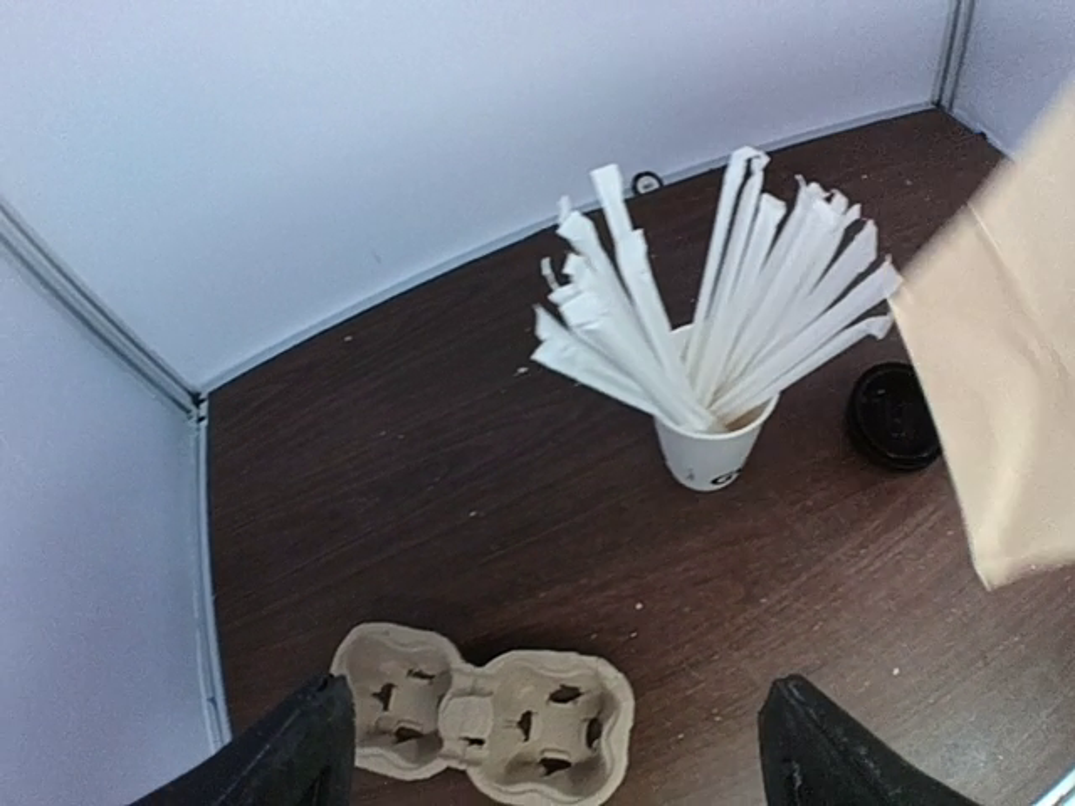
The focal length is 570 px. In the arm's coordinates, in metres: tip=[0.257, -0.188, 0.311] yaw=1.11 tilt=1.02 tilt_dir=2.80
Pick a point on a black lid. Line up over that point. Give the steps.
Black lid: pixel (891, 423)
Where the gripper would land: (641, 738)
Error right in the image: about 0.217 m
Error up in the image: about 0.209 m
Image right, in the arm's axes = (cos(yaw), sin(yaw)) = (cos(1.11), sin(1.11)) = (0.445, 0.896)
Image up, in the arm's axes = (-sin(yaw), cos(yaw)) = (-0.896, 0.445)
Move = error right * image right + error up * image up = 0.217 * (0.445, 0.896) + 0.209 * (-0.896, 0.445) = (-0.091, 0.287) m
New position = tip + move = (0.257, -0.188) + (-0.091, 0.287) = (0.166, 0.099) m
Length of the move = sqrt((-0.091)^2 + 0.287^2) = 0.301 m
Lined up before moving (within 0.02 m)? 0.301 >= 0.02, so no
